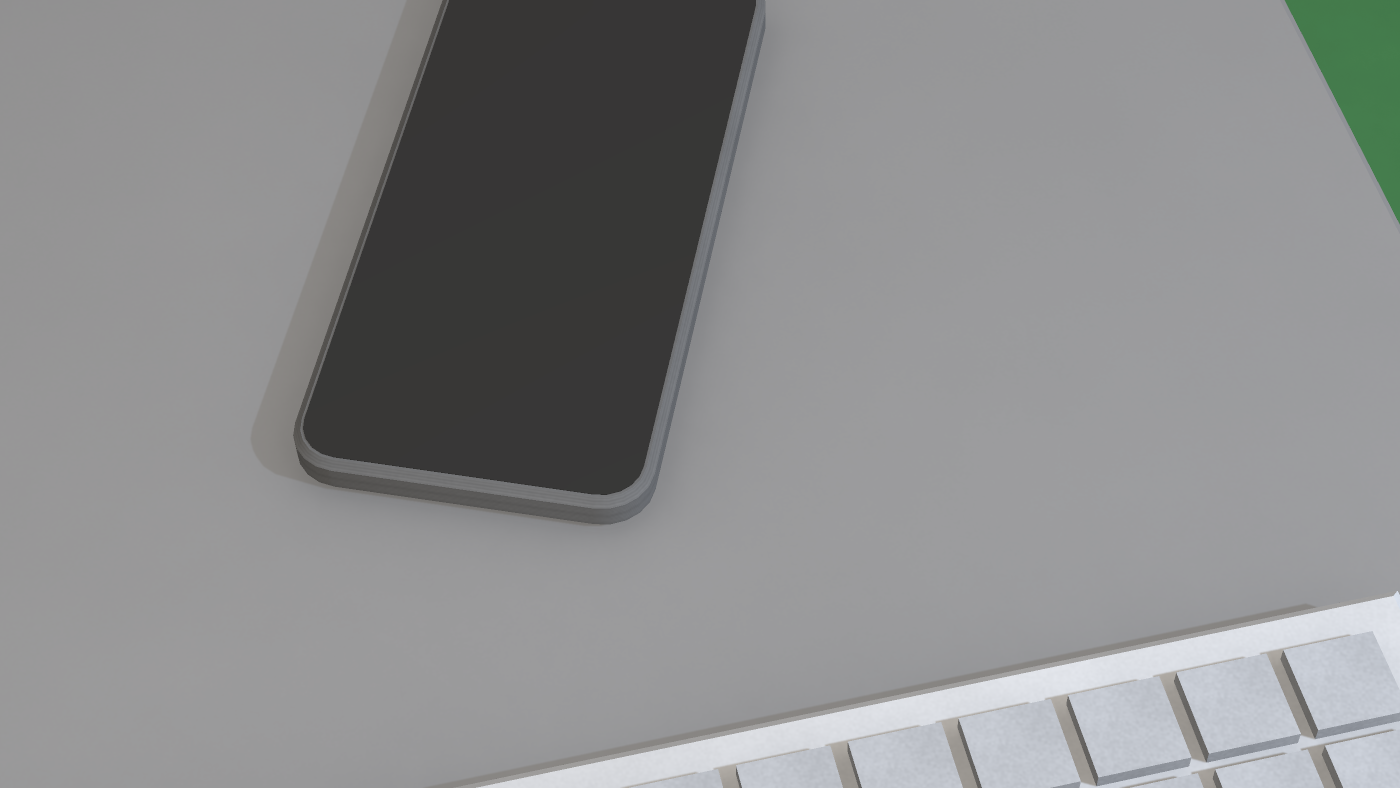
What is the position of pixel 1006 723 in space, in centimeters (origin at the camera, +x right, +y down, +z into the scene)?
(5.1, 5.5, 42.8)

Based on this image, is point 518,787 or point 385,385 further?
point 385,385

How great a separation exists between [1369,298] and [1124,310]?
0.158 ft

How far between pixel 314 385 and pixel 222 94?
0.089 metres

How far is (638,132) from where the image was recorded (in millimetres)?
523

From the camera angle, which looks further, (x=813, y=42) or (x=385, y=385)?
(x=813, y=42)

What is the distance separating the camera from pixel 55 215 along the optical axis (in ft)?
1.715

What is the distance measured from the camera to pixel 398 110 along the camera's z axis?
539mm

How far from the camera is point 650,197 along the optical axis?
0.513m

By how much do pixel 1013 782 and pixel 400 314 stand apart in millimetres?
153

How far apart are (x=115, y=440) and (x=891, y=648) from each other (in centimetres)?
15.2

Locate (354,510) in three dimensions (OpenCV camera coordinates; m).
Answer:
(-0.064, 0.022, 0.477)

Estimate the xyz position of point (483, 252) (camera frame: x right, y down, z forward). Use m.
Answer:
(-0.042, -0.028, 0.504)

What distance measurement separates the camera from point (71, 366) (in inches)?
19.64

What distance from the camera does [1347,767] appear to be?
423mm

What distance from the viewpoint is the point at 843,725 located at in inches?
17.01

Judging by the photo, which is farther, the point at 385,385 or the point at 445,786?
the point at 385,385

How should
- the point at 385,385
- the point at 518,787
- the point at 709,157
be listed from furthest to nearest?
1. the point at 709,157
2. the point at 385,385
3. the point at 518,787

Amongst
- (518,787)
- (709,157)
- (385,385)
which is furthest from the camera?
(709,157)

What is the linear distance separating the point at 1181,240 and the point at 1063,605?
91 mm

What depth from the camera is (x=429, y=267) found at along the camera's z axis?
50.2 cm

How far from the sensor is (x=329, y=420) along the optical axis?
480 millimetres

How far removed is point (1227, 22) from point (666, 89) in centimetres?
12.3
